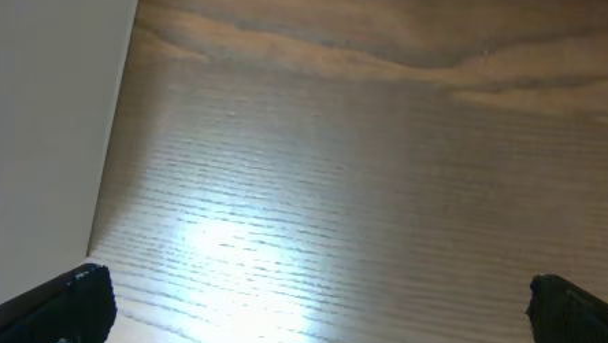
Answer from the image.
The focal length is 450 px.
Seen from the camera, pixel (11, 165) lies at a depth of twenty centimetres.
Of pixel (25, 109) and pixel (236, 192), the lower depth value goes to pixel (25, 109).
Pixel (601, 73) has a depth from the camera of twenty-three centimetres.
